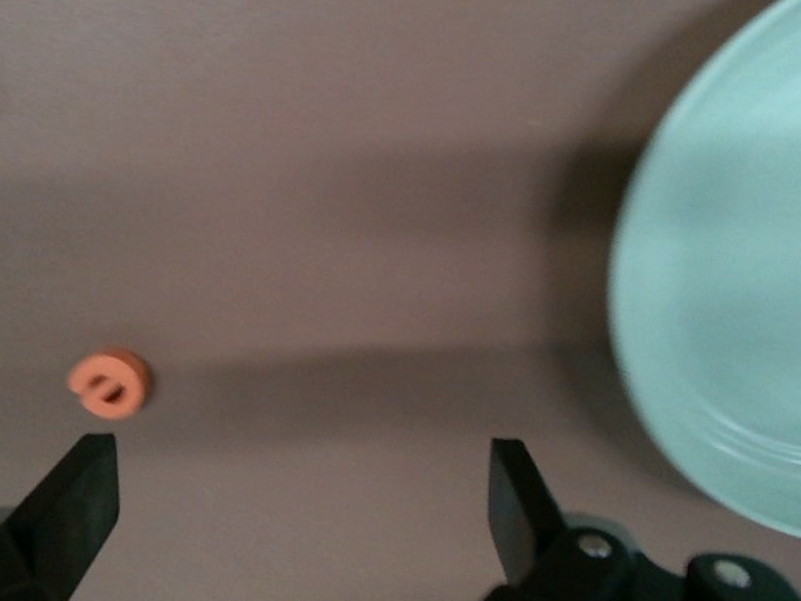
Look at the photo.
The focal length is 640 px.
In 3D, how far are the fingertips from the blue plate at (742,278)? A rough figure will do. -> 16 cm
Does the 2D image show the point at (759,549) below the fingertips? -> yes
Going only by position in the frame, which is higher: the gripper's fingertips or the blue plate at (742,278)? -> the blue plate at (742,278)
